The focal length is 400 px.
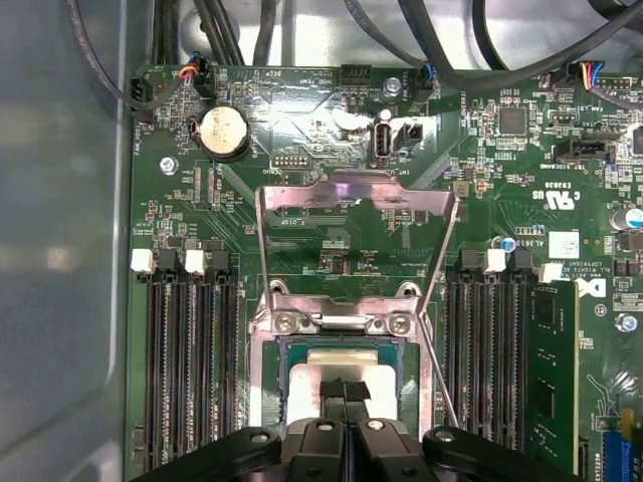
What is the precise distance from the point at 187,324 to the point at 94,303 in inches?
1.42

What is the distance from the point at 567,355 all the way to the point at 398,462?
8.7 centimetres

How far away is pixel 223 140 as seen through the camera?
0.165 m

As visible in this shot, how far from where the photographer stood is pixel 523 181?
6.75 inches

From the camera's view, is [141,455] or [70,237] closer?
[70,237]

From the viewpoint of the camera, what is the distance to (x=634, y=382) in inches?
6.67

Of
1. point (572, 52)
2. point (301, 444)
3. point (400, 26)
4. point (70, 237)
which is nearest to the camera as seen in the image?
point (301, 444)

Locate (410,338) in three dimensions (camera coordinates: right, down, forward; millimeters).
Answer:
(37, 39, 167)

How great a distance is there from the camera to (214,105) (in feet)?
0.565

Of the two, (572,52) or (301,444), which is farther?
(572,52)

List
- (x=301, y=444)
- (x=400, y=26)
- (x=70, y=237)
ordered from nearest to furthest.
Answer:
(x=301, y=444), (x=70, y=237), (x=400, y=26)

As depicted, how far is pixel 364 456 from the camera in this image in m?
0.101

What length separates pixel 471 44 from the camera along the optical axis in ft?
0.612

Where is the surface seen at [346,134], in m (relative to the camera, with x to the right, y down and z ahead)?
(0.011, -0.049, 0.172)

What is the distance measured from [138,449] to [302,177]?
5.35 inches

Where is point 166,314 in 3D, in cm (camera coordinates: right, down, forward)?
(-6.5, 2.9, 16.7)

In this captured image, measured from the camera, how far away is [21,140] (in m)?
0.112

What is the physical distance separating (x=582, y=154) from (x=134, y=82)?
190 millimetres

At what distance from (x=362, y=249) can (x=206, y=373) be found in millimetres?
84

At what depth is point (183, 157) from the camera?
0.563ft

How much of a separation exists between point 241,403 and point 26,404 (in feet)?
0.253

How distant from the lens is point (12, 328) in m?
0.110

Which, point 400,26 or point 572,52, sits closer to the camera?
point 572,52
